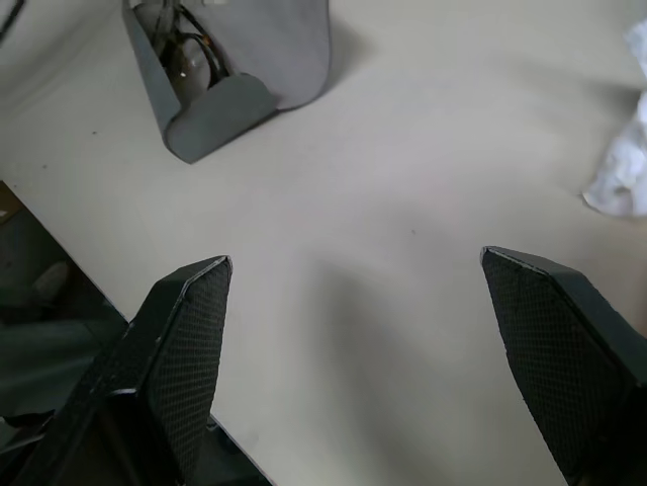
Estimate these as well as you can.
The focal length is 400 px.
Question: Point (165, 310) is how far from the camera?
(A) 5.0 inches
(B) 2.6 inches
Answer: B

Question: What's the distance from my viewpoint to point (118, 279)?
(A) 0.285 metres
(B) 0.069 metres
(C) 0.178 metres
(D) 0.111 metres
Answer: C

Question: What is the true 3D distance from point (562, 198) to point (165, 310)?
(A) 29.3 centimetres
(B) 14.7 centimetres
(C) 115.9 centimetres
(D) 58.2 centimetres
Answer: B

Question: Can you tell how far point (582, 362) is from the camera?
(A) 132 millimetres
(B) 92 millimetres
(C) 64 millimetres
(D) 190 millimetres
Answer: C

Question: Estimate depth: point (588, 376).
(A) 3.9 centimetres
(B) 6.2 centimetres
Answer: B

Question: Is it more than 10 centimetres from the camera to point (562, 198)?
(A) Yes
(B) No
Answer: A

